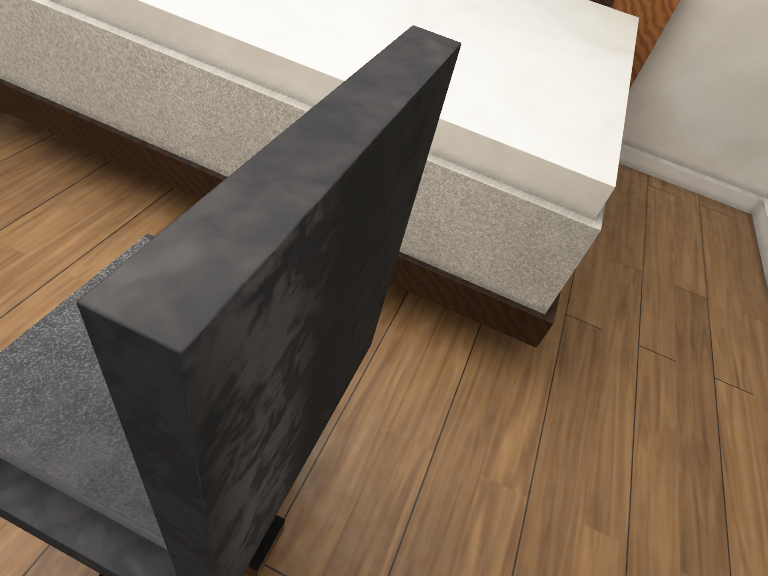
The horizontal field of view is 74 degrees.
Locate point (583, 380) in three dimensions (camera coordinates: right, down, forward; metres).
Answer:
(0.666, 0.309, 1.713)

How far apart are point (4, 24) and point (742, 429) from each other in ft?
8.715

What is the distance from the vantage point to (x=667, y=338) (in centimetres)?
193.1

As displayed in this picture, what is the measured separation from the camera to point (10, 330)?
1.429 m

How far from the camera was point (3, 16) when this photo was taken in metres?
1.522

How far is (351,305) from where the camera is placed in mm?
601

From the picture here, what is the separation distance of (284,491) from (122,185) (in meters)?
1.601

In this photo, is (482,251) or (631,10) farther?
(631,10)

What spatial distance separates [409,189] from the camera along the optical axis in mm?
643

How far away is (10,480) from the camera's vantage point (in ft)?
2.303

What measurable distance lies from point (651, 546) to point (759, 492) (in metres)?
0.464

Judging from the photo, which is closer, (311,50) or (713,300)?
(311,50)

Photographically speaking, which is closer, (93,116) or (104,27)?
(104,27)

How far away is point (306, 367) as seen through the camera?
20.11 inches

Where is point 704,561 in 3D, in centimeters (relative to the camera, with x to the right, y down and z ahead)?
(85.8, 73.2, 137.3)

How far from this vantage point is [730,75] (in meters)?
2.381

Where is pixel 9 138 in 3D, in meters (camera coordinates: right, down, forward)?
(-1.433, -0.572, 1.962)

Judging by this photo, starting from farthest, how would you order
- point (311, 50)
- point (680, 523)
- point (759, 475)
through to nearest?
point (759, 475) > point (680, 523) > point (311, 50)

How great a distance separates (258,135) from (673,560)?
160.6 cm

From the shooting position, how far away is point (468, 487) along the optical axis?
1383 mm

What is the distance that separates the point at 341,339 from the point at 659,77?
2.566 m

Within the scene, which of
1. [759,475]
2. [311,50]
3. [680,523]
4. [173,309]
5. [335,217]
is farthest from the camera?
[759,475]

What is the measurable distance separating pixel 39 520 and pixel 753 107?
9.982ft
